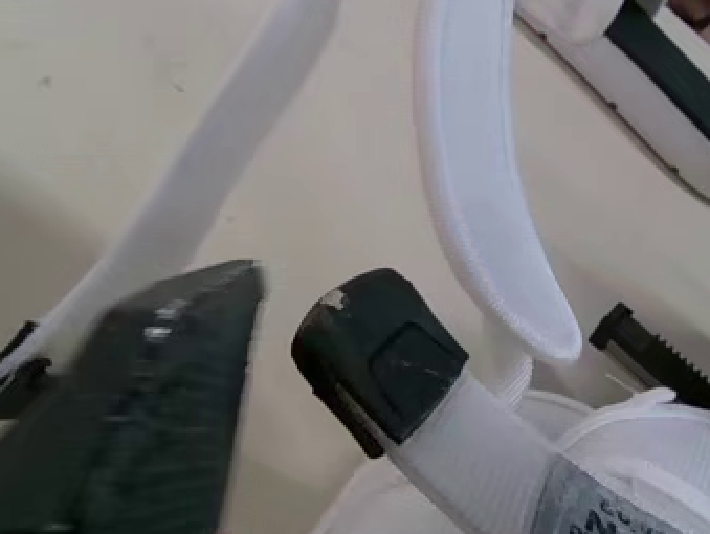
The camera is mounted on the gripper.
Prompt: How far off is the surface at (436, 371) from whoever took this picture?
Response: 97 millimetres.

Prompt: Is it the surface at (593, 5) or the loose strap @ (468, 447) that's farther from the camera? If it isn't there, say "absent".
Response: The surface at (593, 5).

Prompt: Compute the norm of the vector from the surface at (260, 294) to the surface at (644, 296).
Response: 232 millimetres.

